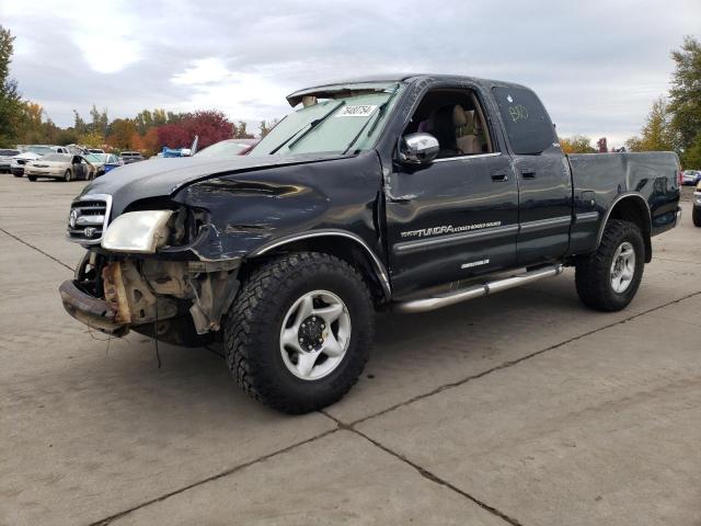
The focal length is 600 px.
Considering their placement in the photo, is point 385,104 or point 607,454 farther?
point 385,104

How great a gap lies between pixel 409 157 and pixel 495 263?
1.15m

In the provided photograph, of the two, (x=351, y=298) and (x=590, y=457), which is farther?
(x=351, y=298)

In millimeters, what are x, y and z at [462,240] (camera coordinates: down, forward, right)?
(-150, 3982, 749)

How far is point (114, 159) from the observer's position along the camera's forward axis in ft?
118

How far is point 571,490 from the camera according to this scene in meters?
2.54

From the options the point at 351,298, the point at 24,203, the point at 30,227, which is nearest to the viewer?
the point at 351,298

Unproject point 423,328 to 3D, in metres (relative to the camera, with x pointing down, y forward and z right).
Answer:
(0.54, 4.91, 0.60)

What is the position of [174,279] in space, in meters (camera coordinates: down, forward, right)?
(0.09, 3.28, -0.97)

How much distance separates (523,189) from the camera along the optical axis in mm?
4387

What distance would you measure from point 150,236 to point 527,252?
2.83 meters

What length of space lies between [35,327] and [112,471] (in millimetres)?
2743

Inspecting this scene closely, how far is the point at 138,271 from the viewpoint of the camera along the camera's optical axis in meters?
3.31

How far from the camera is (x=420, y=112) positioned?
15.3ft

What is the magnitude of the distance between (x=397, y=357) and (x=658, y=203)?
320 centimetres

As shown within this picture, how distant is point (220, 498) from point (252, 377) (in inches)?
25.8

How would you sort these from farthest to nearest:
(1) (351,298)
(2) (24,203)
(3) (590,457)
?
(2) (24,203)
(1) (351,298)
(3) (590,457)

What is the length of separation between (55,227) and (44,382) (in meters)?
8.15

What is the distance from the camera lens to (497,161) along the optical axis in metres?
4.23

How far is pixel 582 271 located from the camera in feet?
17.2

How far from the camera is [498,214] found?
421 cm

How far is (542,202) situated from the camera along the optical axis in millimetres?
4555

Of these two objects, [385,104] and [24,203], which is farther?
[24,203]
